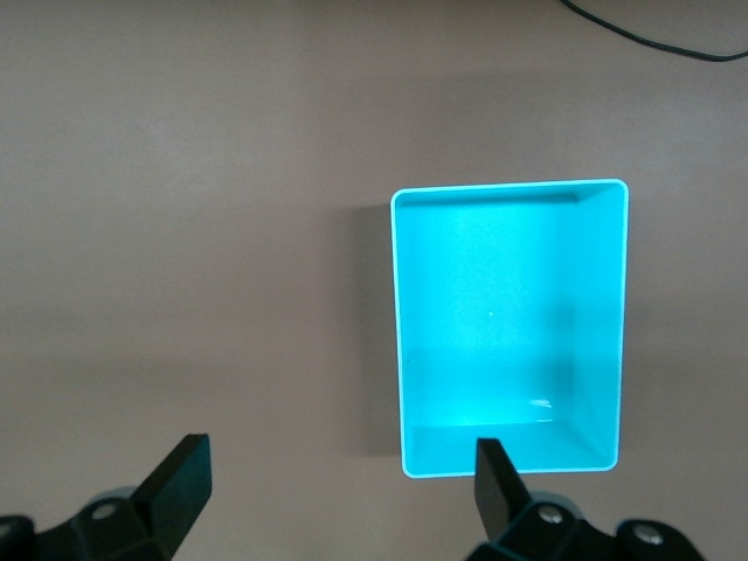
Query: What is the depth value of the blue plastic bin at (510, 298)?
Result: Looks like 57.6 cm.
